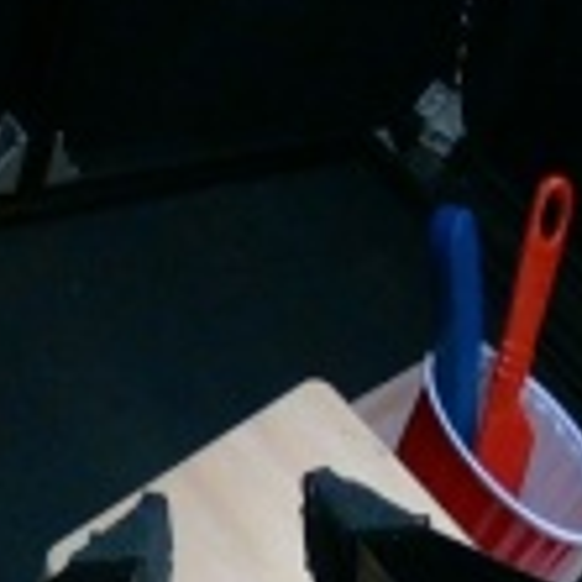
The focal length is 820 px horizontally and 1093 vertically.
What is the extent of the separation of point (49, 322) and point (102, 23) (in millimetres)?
148

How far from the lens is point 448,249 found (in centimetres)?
40.4

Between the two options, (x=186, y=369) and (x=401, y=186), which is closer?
(x=186, y=369)

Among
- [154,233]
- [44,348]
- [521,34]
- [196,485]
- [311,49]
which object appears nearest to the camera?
[196,485]

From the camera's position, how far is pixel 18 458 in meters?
0.399

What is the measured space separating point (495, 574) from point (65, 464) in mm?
346

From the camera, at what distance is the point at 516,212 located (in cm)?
97.2

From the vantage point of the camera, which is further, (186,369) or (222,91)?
(222,91)

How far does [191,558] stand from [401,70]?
68.6cm

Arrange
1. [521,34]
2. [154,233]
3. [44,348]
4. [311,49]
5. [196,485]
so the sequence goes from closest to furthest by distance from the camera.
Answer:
[196,485] → [44,348] → [154,233] → [311,49] → [521,34]

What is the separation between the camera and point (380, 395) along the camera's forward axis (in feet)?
1.917

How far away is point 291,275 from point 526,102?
439mm

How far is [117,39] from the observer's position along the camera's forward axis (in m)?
0.537

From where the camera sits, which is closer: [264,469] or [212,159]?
[264,469]

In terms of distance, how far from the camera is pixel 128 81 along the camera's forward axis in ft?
1.850

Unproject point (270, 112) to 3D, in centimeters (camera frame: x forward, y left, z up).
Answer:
(72.0, 1.9, 11.4)

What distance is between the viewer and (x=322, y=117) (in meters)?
0.793

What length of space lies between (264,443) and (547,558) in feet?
0.533

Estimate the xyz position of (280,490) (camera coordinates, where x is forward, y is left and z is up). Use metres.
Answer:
(0.280, 0.004, -0.052)

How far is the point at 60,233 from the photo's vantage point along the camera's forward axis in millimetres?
534

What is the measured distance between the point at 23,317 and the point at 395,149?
526mm

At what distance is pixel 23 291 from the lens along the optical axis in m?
0.481

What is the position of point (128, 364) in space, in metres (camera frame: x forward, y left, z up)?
(0.487, 0.098, -0.033)
